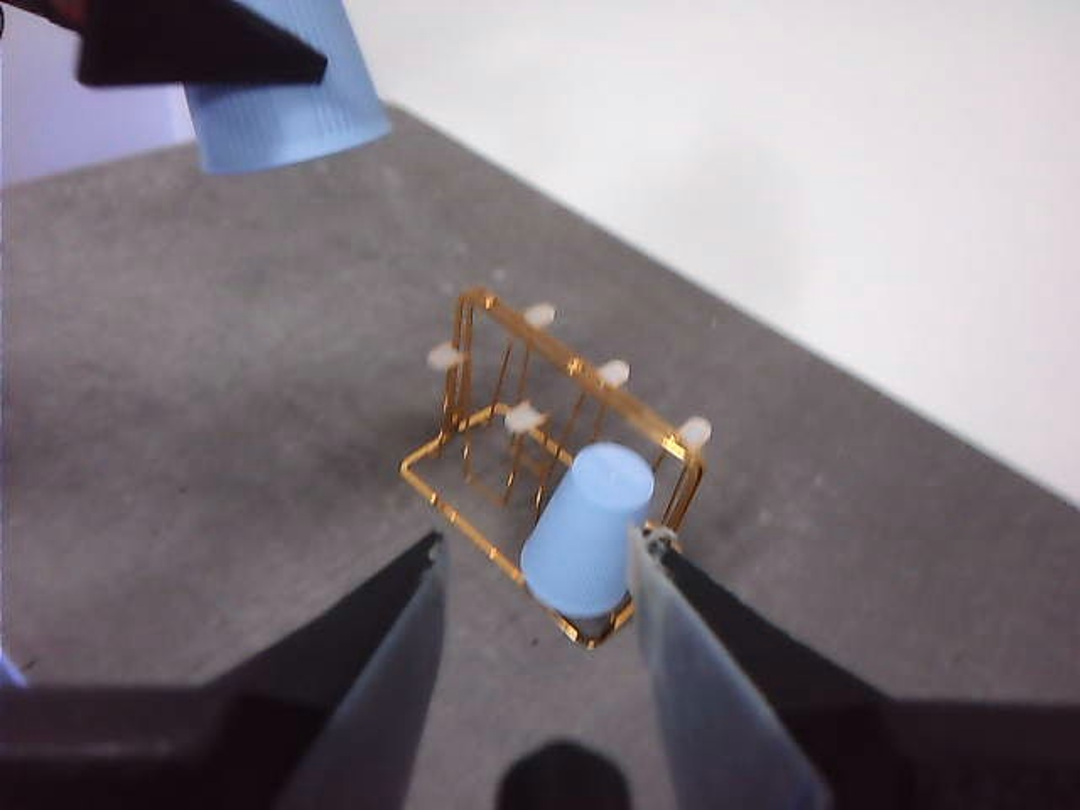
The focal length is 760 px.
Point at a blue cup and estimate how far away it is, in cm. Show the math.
Position in the image: (576, 549)
Edge pixels: (553, 608), (639, 455)
Apparent size = sqrt((639 - 553)^2 + (608 - 455)^2) = 176 px
Actual size ≈ 12.5 cm
Distance from the camera = focal length * actual size / apparent size = 760 * 12.5 / 176 = 54.0 cm
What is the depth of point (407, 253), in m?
0.864
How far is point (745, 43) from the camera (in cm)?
77.3
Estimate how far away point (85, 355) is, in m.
0.669
